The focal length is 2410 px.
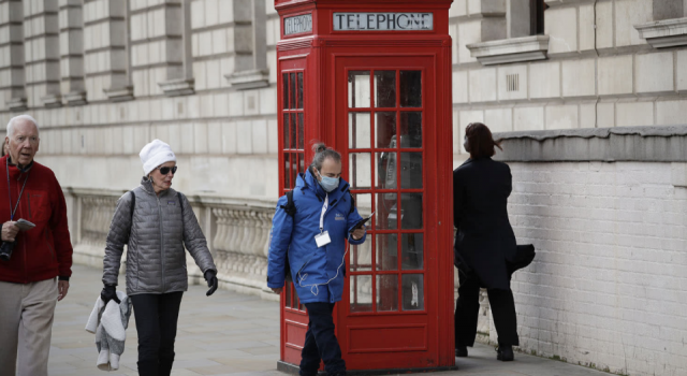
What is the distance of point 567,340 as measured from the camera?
55.5ft

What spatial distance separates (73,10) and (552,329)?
31804 millimetres

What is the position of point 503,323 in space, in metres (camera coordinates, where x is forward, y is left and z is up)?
(17.12, -1.14, -0.96)

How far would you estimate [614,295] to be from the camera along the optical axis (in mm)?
15953

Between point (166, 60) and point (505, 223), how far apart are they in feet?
72.8

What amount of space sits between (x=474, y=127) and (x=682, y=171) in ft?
8.79

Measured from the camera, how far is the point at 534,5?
23.2 meters

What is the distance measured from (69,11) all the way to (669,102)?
30.3 meters

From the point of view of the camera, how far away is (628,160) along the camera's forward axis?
1556 cm

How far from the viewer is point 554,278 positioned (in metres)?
17.2

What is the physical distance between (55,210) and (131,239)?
0.47 meters

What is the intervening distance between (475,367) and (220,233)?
1219 cm

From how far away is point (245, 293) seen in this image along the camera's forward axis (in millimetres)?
26797

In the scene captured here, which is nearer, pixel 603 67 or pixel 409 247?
pixel 409 247

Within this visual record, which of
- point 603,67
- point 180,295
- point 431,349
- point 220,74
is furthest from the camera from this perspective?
point 220,74

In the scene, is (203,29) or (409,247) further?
(203,29)

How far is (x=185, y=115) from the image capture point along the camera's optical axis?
123ft

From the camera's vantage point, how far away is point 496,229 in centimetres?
1694

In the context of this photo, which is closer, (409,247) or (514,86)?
(409,247)

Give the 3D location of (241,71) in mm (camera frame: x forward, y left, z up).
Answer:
(34437, 1462, 1669)

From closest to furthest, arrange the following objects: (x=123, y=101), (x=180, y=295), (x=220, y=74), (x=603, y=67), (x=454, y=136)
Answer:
(x=180, y=295)
(x=603, y=67)
(x=454, y=136)
(x=220, y=74)
(x=123, y=101)

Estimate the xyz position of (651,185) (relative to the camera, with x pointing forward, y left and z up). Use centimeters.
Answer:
(1515, -194, 2)

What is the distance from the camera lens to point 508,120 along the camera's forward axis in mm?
22750
